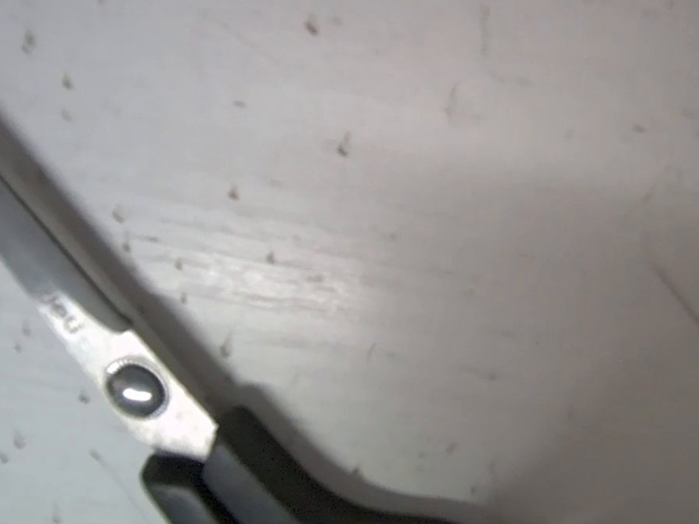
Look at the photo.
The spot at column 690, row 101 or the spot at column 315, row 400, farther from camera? The spot at column 315, row 400
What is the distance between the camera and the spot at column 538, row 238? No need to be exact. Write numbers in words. Seventy millimetres
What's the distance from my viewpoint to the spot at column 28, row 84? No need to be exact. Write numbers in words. Eighty-four millimetres
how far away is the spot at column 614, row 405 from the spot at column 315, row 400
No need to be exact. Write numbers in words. Forty-six millimetres
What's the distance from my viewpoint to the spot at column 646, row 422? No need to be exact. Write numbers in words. Seventy-two millimetres
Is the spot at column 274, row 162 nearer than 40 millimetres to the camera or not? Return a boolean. False
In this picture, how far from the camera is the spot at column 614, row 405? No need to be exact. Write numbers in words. Seventy-two millimetres
